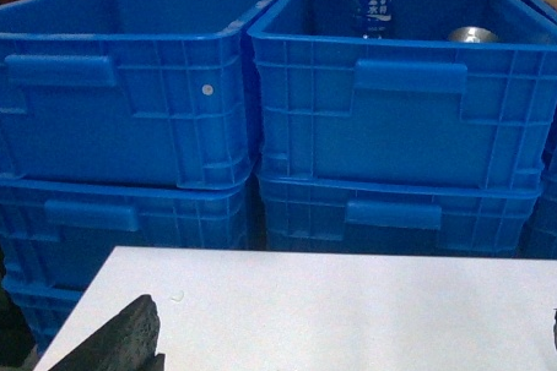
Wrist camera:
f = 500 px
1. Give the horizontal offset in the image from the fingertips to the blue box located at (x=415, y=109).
0.087 meters to the right
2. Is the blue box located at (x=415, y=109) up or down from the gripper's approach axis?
down
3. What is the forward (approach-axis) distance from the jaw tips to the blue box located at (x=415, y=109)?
0.389 meters
